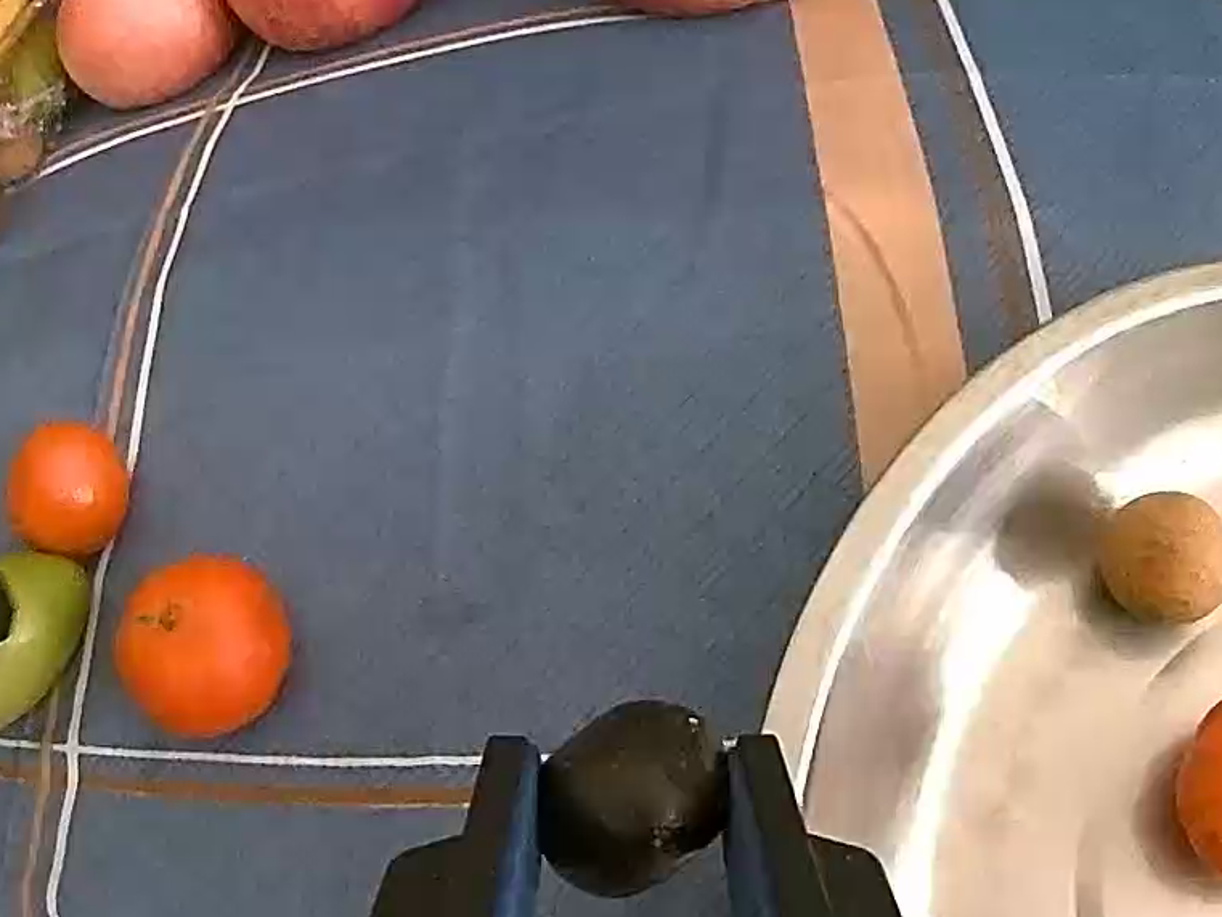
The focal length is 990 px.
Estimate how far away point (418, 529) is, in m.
0.216
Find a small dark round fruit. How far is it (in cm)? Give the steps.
Pixel: (633, 798)
Edges: (579, 729), (681, 863)
Apparent size = √((681 - 579)² + (863 - 729)²) = 168 px
Real size ≈ 2.0 cm
Depth = focal length × real size / apparent size = 990 × 2.0 / 168 = 11.8 cm
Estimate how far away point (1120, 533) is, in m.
0.166
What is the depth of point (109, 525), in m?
0.228
